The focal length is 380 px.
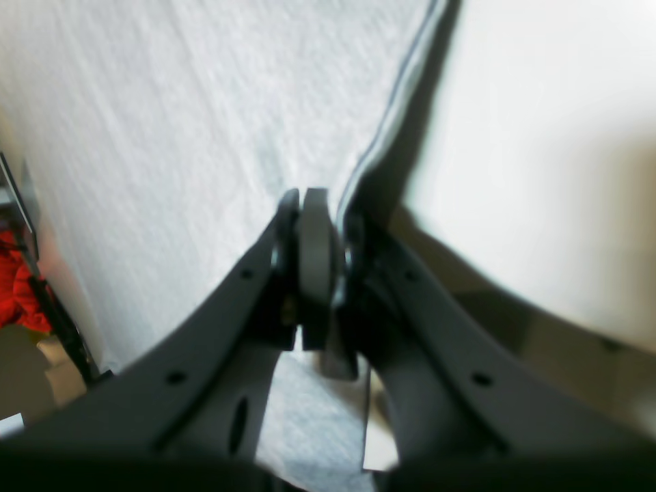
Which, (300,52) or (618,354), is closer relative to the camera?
(618,354)

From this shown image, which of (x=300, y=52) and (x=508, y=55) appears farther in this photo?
(x=300, y=52)

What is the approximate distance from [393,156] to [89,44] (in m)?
0.264

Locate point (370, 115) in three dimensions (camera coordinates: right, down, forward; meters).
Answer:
(0.013, -0.040, 0.115)

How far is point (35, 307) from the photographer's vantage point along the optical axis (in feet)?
5.184

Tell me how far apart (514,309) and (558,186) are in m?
0.036

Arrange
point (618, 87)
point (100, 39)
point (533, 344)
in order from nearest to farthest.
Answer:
point (618, 87) → point (533, 344) → point (100, 39)

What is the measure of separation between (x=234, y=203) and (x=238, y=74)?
0.062 metres

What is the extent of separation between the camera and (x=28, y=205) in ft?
2.801

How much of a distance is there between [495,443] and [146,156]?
0.864 feet

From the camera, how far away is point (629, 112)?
73 millimetres

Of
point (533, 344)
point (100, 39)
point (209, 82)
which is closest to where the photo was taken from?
point (533, 344)

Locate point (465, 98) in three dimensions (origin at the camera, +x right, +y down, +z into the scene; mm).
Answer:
(34, -37, 94)

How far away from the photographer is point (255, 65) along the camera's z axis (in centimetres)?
14.4

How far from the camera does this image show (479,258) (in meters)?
0.106

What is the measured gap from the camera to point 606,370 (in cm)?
9.1

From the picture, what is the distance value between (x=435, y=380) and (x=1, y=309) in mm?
2012

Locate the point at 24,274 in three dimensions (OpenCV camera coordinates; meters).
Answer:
(-1.223, 0.114, 1.502)

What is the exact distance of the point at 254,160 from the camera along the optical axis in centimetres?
16.5

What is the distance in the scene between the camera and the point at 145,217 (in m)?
0.296

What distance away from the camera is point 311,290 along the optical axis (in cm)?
8.9

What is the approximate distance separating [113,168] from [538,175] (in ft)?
1.057

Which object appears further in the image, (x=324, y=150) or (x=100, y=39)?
(x=100, y=39)
